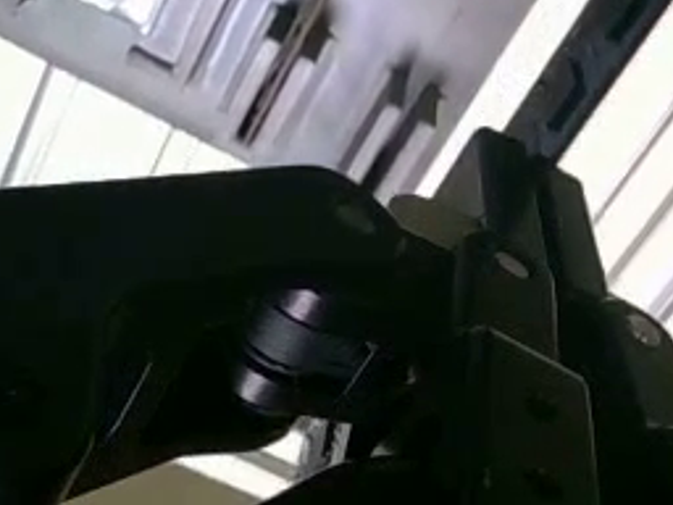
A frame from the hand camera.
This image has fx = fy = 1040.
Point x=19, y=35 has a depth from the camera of 0.30m.
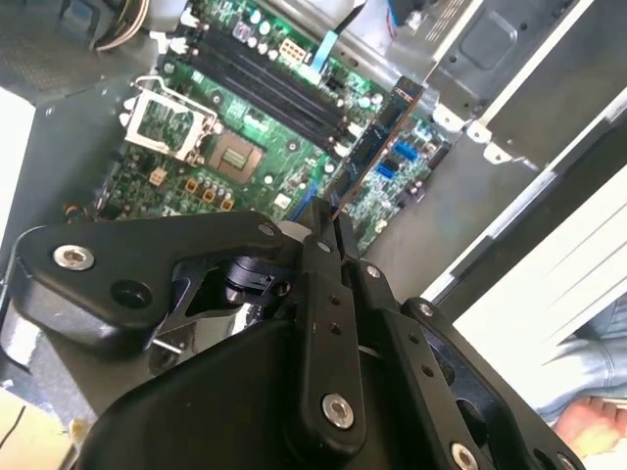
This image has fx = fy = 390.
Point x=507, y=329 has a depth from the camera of 0.48m.
